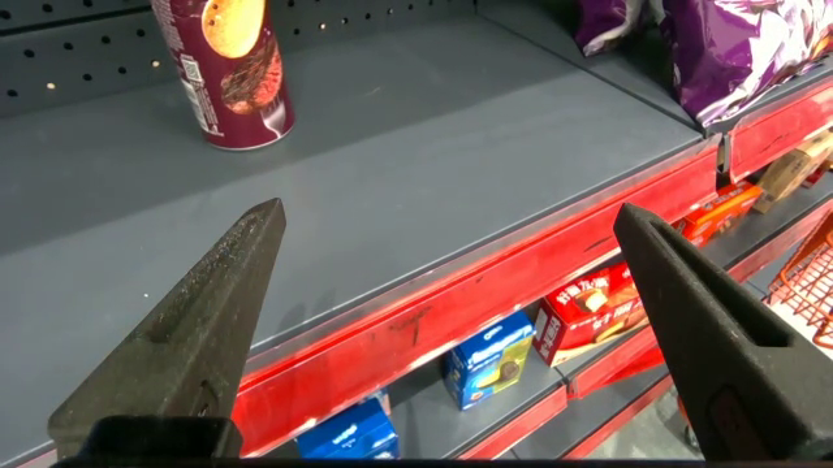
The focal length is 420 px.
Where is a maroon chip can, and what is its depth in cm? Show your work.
Location: (218, 33)
Endpoints: (181, 80), (279, 54)
Apparent size = √((279 − 181)² + (80 − 54)²) = 101 px
Physical size ≈ 5.8 cm
Depth = focal length × physical size / apparent size = 420 × 5.8 / 101 = 24.1 cm
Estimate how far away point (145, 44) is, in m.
0.32
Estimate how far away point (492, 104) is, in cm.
33.8
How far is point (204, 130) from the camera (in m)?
0.27
